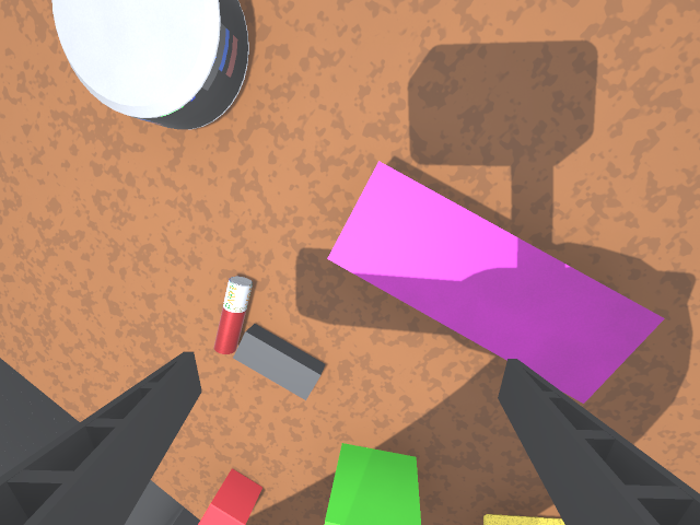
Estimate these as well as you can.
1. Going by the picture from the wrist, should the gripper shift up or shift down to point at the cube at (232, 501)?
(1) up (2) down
(2) down
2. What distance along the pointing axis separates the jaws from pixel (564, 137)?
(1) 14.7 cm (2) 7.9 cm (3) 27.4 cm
(2) 7.9 cm
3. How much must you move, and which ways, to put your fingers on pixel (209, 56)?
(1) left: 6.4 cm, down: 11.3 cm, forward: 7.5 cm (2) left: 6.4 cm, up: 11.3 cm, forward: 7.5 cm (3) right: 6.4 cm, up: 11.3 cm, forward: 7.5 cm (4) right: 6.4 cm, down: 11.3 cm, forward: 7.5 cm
(2) left: 6.4 cm, up: 11.3 cm, forward: 7.5 cm
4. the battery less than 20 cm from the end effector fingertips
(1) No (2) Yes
(2) Yes
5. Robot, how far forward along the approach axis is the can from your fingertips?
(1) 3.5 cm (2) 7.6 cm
(2) 7.6 cm
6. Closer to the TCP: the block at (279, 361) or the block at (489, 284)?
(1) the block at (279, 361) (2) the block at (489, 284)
(2) the block at (489, 284)
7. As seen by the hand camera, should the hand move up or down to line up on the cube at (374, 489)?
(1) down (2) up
(1) down
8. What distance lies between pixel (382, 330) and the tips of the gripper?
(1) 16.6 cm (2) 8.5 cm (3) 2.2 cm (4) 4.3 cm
(2) 8.5 cm
